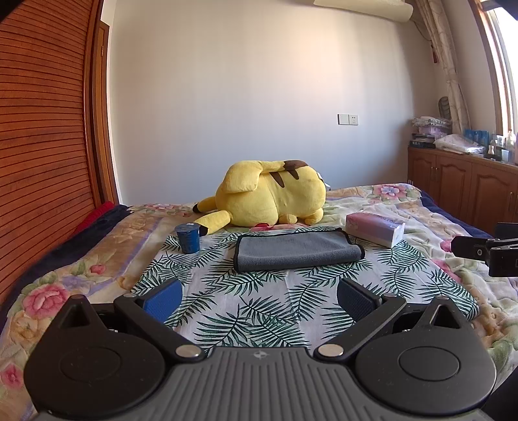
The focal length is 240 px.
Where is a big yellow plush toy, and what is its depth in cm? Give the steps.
Location: (256, 192)
Opposite edges: (256, 161), (261, 222)
Size in the image = √((261 − 256)² + (222 − 161)²) = 61 px
True size ≈ 21.4 cm
Distance = focal length × true size ÷ size in the image = 240 × 21.4 ÷ 61 = 84.2 cm
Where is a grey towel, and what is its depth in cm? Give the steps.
Location: (306, 249)
Opposite edges: (234, 254), (354, 244)
Size in the image = √((354 − 234)² + (254 − 244)²) = 120 px
True size ≈ 28.9 cm
Distance = focal length × true size ÷ size in the image = 240 × 28.9 ÷ 120 = 57.8 cm
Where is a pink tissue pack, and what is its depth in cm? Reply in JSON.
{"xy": [385, 231], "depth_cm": 56.6}
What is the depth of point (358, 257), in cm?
50.7
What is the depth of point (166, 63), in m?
1.48
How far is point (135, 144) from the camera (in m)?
1.69
